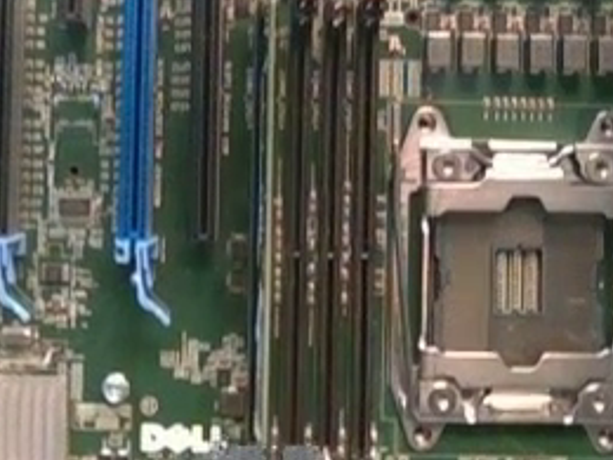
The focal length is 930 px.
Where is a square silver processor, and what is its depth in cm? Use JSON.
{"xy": [515, 324], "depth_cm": 28.0}
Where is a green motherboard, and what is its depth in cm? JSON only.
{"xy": [137, 253], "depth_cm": 27.2}
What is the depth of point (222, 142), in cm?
28.4
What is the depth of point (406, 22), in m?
0.285
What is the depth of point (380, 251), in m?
0.282
